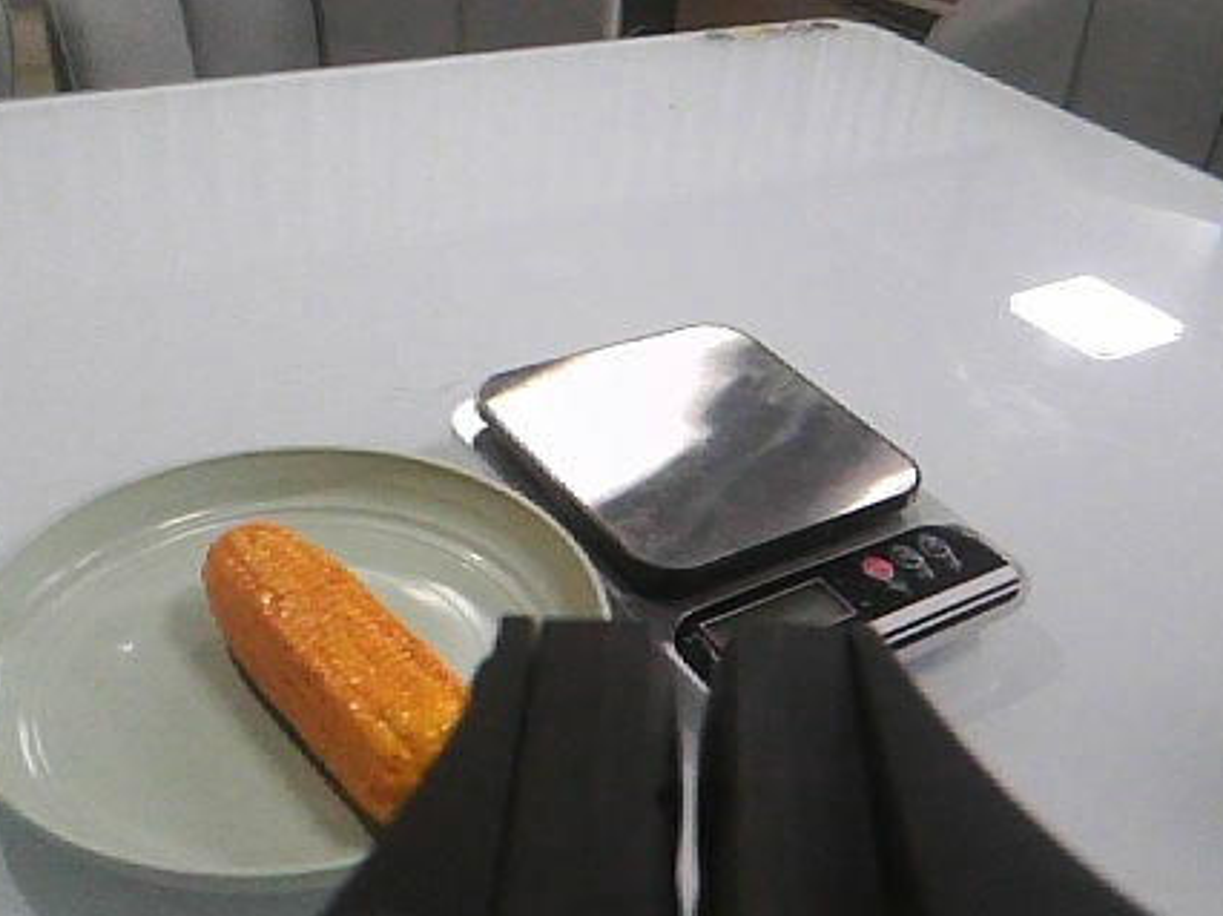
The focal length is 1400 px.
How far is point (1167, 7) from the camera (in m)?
1.170
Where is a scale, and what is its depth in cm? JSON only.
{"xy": [733, 498], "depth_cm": 51.5}
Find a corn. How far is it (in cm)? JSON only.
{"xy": [368, 699], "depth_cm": 39.6}
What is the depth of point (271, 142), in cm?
83.8
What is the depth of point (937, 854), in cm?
7.8
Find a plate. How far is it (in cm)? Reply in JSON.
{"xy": [107, 716], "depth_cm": 42.6}
